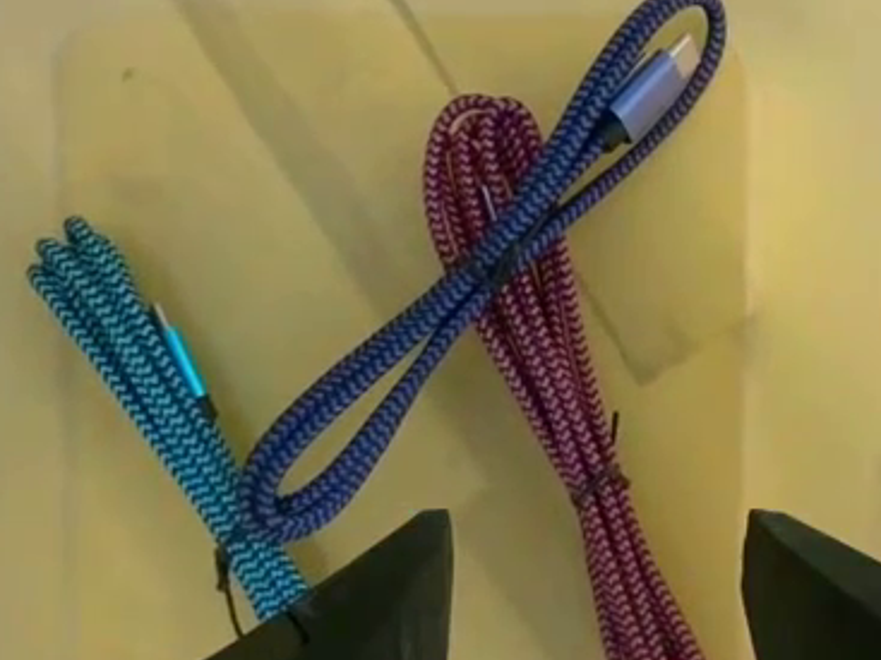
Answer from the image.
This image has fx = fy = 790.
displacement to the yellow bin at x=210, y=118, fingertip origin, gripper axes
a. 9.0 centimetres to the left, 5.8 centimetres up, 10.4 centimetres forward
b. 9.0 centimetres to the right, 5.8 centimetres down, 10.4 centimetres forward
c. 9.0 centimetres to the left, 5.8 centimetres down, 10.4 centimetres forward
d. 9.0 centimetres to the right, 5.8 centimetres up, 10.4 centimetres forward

a

